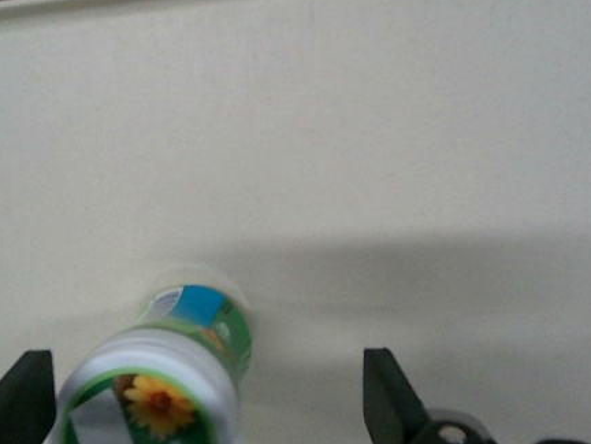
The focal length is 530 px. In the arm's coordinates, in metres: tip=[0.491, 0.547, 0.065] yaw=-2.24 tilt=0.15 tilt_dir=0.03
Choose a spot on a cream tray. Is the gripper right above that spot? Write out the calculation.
Cream tray: at (416, 117)
Spot straight below the gripper: (212, 351)
Offset right in the picture ≈ 0.076 m
Offset up in the picture ≈ 0.074 m
Picture right, in the arm's axes = (cos(yaw), sin(yaw)) = (cos(-2.24), sin(-2.24)) = (-0.620, -0.784)
Picture up, in the arm's axes = (-sin(yaw), cos(yaw)) = (0.784, -0.620)
Move = offset right × picture right + offset up × picture up = 0.076 × (-0.620, -0.784) + 0.074 × (0.784, -0.620) = (0.011, -0.105) m
New position = tip + move = (0.491, 0.547) + (0.011, -0.105) = (0.502, 0.442) m
Distance to move = √(0.011² + (-0.105)²) = 0.106 m
Lined up (within 0.02 m)? 0.106 ≥ 0.02, so no
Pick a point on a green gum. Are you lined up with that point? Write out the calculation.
Green gum: at (159, 404)
Spot straight below the gripper: (212, 351)
Offset right in the picture ≈ -0.014 m
Offset up in the picture ≈ -0.011 m
Picture right, in the arm's axes = (cos(yaw), sin(yaw)) = (cos(-2.24), sin(-2.24)) = (-0.620, -0.784)
Picture up, in the arm's axes = (-sin(yaw), cos(yaw)) = (0.784, -0.620)
Move = offset right × picture right + offset up × picture up = -0.014 × (-0.620, -0.784) + (-0.011) × (0.784, -0.620) = (0.000, 0.018) m
New position = tip + move = (0.491, 0.547) + (0.000, 0.018) = (0.491, 0.565) m
Distance to move = √(0.000² + 0.018²) = 0.018 m
Lined up (within 0.02 m)? 0.018 < 0.02, so yes
